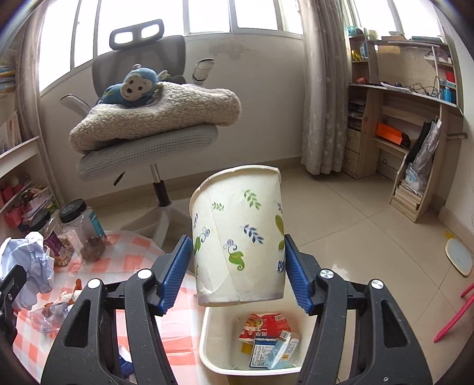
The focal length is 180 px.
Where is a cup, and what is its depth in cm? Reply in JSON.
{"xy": [236, 209], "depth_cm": 9.9}
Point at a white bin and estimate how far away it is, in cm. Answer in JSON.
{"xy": [219, 345], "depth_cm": 28.6}
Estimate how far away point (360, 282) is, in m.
0.511
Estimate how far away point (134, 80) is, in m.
0.395
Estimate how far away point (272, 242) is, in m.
0.098
